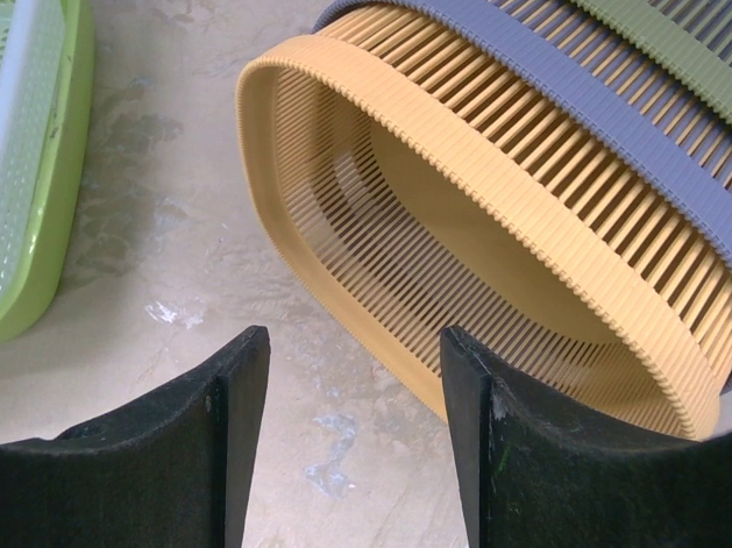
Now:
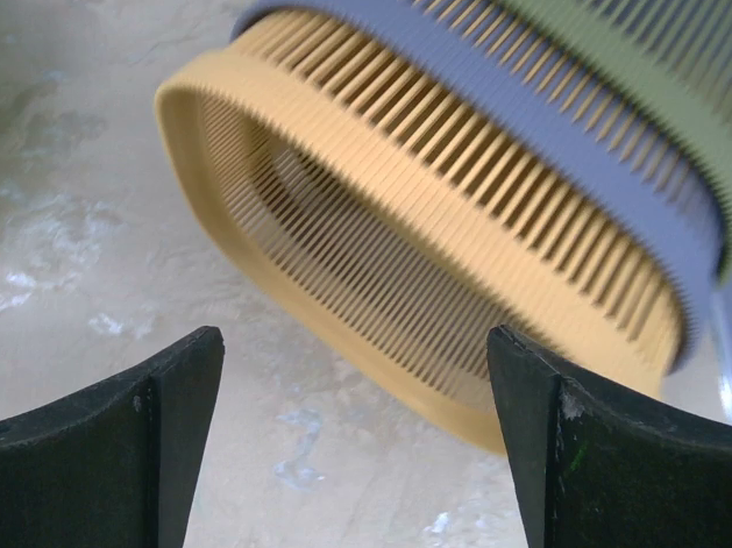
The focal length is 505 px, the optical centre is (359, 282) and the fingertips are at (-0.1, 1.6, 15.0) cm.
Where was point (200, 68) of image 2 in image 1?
[287, 47]
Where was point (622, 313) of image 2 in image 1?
[690, 316]
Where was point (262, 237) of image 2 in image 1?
[316, 240]
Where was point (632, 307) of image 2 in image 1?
[700, 311]
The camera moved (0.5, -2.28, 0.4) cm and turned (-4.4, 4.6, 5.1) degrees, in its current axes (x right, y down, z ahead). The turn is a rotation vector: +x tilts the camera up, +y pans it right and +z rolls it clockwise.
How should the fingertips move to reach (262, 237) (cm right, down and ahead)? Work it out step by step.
Same point in image 1: (316, 240)
Lens distortion: small
With the camera's turn undone = (316, 240) rotated by (4.4, -4.6, -5.1) degrees = (269, 206)
Parallax in y = 206 - 237 = -31 px
Pixels from centre = 206 - 282 = -76 px
Depth = (focal length · move down - pixels from centre · move ahead) / parallax = (505 · (-2.28) - (-76) · 0.4) / (-31) = (-1151.4 - (-30.4)) / (-31) = -1121 / (-31) = 36.2 cm
Right of the camera = (x - centre x) · depth / focal length = (262 - 359) · 36.2 / 505 = -7.0 cm
Down from the camera = (y - centre y) · depth / focal length = (237 - 282) · 36.2 / 505 = -3.2 cm
Offset = (right, down, depth) - fingertips = (-7.0, -3.2, 36.2) - (-0.1, 1.6, 15.0) = (-6.9, -4.8, 21.2) cm
Would the fingertips close on that exact spot? no
